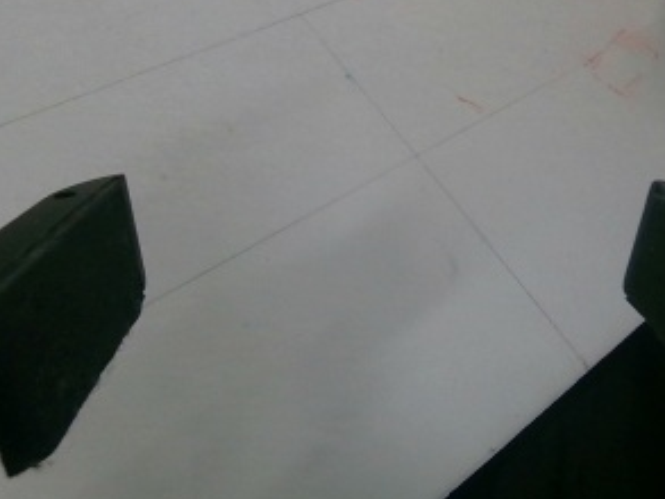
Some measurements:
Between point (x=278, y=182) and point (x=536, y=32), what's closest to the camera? Point (x=278, y=182)
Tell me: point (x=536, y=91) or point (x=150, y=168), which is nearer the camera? Point (x=150, y=168)
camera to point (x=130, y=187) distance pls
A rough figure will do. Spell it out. Nineteen centimetres
